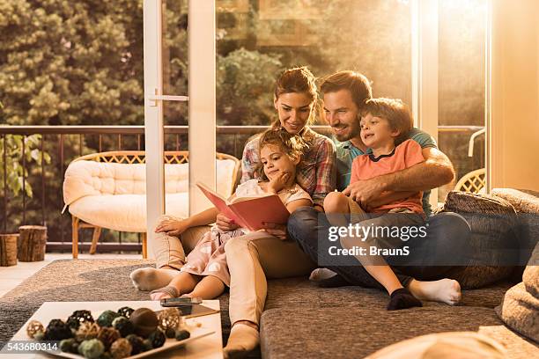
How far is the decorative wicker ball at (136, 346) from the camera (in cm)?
156.5
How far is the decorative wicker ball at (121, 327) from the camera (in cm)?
162.9
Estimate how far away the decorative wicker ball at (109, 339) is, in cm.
155.6
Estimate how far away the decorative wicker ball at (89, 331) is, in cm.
157.8
